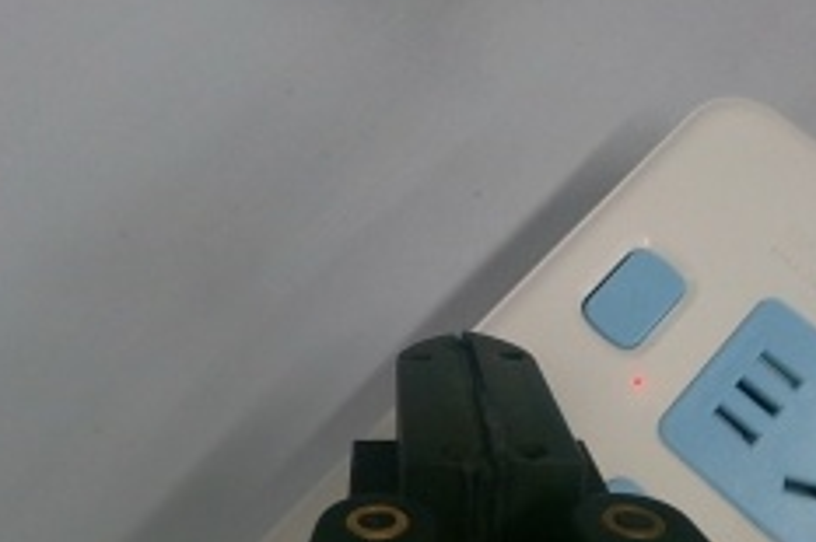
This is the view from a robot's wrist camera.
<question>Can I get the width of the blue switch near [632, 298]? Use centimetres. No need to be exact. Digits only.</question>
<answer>1</answer>
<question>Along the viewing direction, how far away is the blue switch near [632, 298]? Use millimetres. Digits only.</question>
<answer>128</answer>
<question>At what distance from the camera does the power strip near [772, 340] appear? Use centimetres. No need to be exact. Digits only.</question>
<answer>13</answer>
